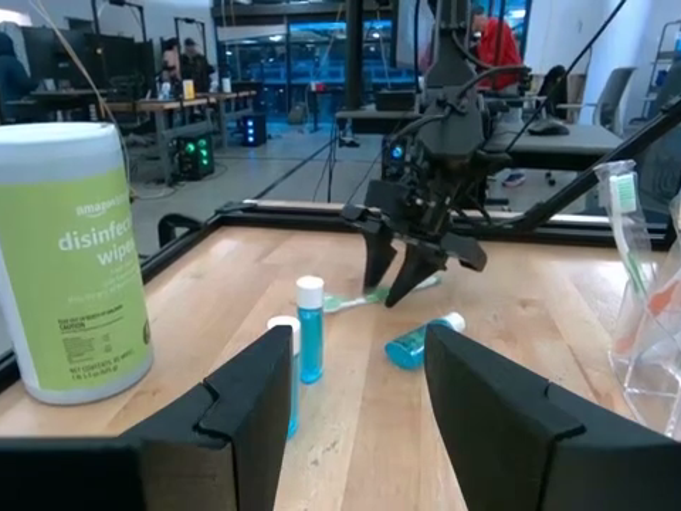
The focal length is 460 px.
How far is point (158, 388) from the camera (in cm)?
40.6
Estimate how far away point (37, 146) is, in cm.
30.6
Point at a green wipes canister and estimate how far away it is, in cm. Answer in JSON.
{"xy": [44, 169], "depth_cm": 31.1}
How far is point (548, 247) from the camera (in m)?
0.717
